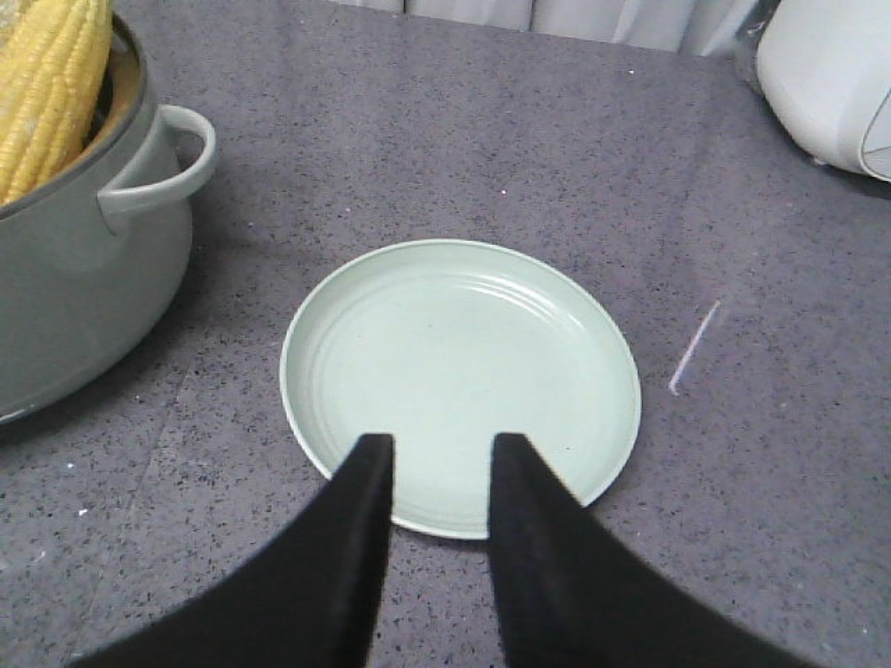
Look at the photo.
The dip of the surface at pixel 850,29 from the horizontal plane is 89 degrees.
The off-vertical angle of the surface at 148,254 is 0 degrees.
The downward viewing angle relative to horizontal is 50 degrees.
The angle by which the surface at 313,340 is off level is 39 degrees.
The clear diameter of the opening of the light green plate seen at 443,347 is 185mm.
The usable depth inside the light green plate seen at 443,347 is 20mm.
